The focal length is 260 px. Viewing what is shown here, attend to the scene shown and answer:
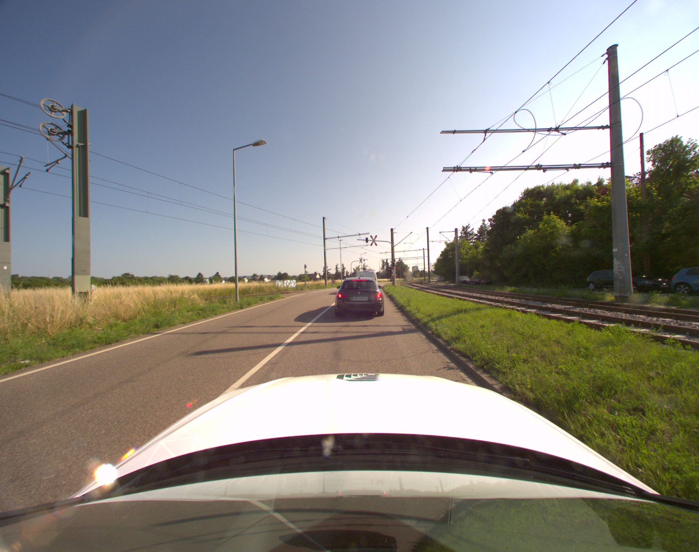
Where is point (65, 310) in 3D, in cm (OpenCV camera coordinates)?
(-791, 99, 716)

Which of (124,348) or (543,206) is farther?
(543,206)

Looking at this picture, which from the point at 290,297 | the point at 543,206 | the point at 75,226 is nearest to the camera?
the point at 75,226

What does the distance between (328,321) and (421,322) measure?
3072mm

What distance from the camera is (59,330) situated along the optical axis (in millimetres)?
6425

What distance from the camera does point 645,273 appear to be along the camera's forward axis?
53.6 feet

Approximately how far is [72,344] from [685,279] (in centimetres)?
2397

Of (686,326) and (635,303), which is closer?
(686,326)

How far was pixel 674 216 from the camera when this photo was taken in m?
15.4

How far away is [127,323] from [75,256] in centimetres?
329

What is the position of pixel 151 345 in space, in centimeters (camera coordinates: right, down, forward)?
(-466, 162, 599)

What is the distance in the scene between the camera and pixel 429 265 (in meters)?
59.0

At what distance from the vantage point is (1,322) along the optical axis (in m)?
5.64

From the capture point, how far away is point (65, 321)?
6654 mm

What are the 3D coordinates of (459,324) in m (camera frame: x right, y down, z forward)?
(2.41, 1.12, 5.98)

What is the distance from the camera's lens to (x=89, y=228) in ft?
29.5

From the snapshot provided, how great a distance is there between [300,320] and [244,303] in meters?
5.19

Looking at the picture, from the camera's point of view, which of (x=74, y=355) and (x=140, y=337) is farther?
(x=140, y=337)

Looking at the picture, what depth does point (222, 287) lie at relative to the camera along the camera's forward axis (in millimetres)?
23292

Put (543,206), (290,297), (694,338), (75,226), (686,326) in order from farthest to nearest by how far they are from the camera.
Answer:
(543,206), (290,297), (75,226), (686,326), (694,338)

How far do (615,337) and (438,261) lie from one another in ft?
212

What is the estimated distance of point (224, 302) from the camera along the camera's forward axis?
13292 millimetres

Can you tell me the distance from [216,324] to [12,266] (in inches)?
543
